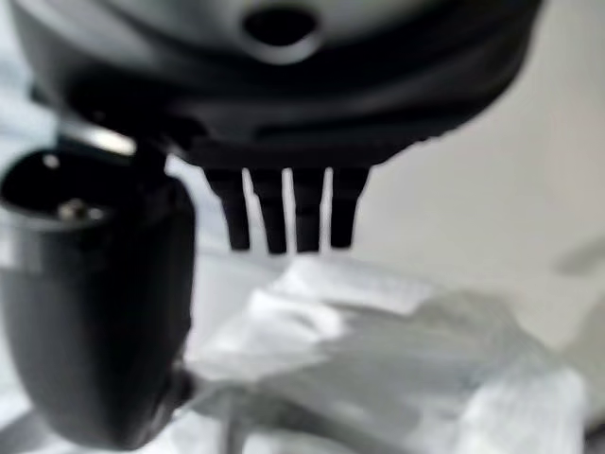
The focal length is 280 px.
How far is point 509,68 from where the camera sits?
7.1 centimetres

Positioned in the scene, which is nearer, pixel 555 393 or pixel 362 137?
pixel 362 137

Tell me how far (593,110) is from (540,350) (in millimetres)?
267

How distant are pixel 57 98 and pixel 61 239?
3.0 cm

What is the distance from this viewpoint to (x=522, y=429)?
176 mm

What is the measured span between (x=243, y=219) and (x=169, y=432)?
13.2 centimetres

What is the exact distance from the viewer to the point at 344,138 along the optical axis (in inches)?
2.64

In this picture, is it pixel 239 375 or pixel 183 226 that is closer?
pixel 183 226

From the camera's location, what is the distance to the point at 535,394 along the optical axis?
0.186 metres

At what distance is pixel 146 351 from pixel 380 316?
17.0 centimetres

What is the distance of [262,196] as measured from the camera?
0.129m

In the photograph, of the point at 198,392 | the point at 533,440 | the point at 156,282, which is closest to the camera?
the point at 156,282

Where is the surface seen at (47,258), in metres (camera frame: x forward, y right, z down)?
(0.046, -0.041, 0.004)

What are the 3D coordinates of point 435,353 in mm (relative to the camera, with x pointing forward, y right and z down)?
(200, 93, 82)

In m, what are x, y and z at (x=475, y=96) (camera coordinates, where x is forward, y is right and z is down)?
(0.063, 0.039, -0.031)

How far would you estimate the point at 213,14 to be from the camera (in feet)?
0.147

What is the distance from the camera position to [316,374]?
195mm

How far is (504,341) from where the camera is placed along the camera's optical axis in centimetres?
20.7

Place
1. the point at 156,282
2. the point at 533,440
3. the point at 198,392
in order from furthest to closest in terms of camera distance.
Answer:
the point at 533,440 → the point at 198,392 → the point at 156,282

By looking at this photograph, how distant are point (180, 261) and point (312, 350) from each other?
0.535 feet

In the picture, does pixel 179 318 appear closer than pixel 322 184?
Yes

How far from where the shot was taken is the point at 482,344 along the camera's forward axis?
0.668 ft
